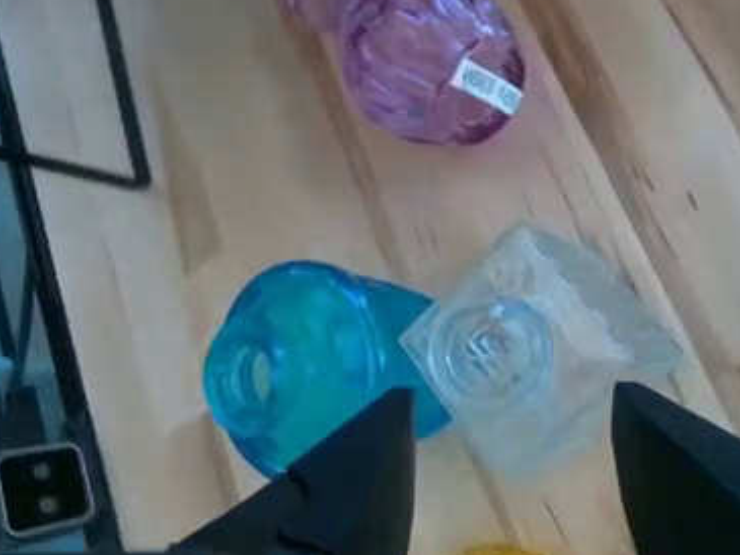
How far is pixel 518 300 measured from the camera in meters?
0.173

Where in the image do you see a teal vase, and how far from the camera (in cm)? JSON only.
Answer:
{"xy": [294, 365], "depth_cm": 19.3}

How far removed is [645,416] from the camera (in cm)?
8.5

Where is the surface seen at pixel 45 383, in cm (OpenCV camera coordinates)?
(-18.8, 6.3, 40.8)

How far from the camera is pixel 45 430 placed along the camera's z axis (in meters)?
0.390

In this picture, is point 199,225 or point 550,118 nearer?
point 550,118

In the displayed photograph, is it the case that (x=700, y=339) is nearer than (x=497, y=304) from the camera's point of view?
No

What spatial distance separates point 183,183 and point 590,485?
25.8 cm

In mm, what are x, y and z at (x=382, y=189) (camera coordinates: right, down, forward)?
(6, -38, 290)

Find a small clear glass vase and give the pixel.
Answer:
(505,349)

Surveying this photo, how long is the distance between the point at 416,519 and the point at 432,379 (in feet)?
0.371

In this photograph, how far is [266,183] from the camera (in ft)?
1.085

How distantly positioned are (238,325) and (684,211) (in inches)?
5.99

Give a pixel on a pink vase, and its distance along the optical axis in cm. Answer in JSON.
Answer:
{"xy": [422, 45], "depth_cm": 22.1}

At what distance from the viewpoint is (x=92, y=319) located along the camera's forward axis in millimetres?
404

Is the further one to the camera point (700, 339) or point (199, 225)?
point (199, 225)

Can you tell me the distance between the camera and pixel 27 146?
0.460m

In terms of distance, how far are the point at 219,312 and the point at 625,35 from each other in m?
0.227

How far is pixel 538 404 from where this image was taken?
165 millimetres

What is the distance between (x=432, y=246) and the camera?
10.75 inches
